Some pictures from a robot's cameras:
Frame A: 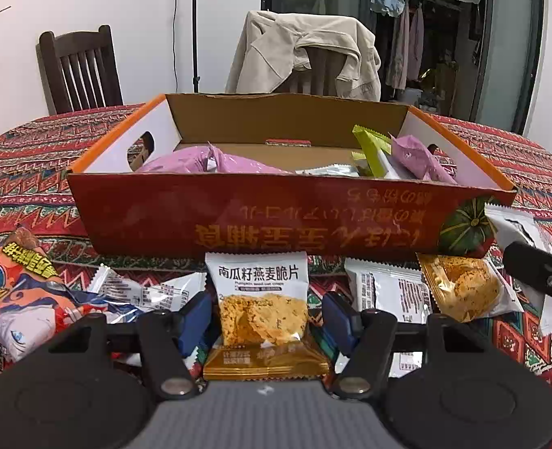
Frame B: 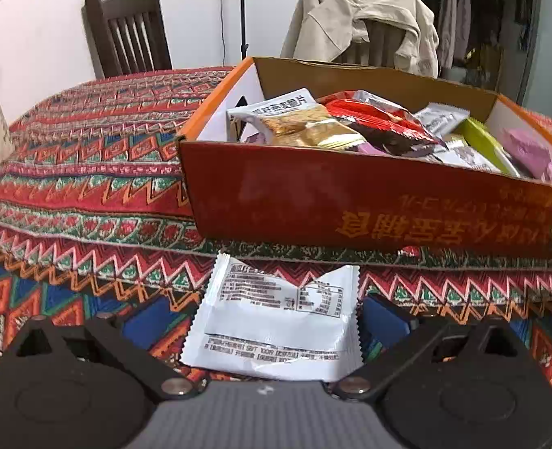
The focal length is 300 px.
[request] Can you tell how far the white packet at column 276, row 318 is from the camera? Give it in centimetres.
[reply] Around 13.7 centimeters.
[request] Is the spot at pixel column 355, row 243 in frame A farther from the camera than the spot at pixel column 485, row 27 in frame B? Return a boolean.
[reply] False
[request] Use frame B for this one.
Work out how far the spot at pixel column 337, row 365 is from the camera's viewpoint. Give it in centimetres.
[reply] Around 12.8 centimeters.
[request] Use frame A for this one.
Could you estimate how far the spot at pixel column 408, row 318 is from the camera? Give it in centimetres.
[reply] Around 15.9 centimeters.
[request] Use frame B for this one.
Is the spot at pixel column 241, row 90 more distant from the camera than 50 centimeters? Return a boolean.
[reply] False
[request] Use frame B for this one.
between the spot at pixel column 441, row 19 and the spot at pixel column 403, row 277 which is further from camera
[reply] The spot at pixel column 441, row 19.
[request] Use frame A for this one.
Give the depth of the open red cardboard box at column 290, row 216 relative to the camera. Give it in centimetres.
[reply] Around 18.4 centimeters.
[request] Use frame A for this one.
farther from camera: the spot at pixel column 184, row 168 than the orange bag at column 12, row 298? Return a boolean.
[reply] True
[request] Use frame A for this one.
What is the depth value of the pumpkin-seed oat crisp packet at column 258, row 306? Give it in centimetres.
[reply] Around 16.3 centimeters.
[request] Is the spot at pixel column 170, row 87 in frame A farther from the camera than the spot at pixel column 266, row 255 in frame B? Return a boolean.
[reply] True
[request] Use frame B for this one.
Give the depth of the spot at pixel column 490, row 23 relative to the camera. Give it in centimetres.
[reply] Around 231.5 centimeters.
